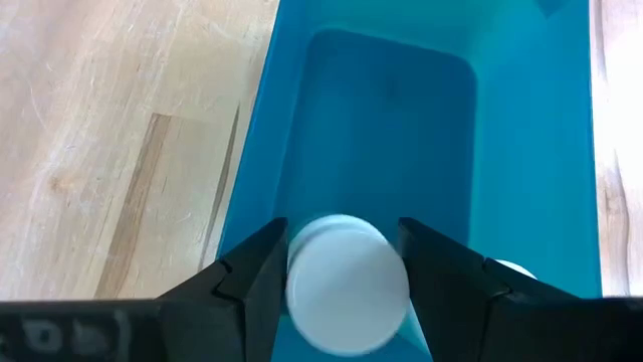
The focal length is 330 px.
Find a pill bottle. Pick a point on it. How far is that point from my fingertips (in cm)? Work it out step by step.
Where the fingertips would meet: at (351, 235), depth ~ 10.9 cm
Pill bottle: at (348, 284), depth ~ 8.0 cm
Ahead = object depth - fingertip depth = 8.0 - 10.9 = -2.9 cm
Right of the fingertips ~ -0.4 cm
Down from the fingertips ~ 0.7 cm
Total distance = sqrt(ahead**2 + right**2 + down**2) = sqrt((-2.9)**2 + (-0.4)**2 + 0.7**2) = 3.0 cm
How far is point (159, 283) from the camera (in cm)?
15.5
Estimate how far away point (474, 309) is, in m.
0.065
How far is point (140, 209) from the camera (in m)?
0.162
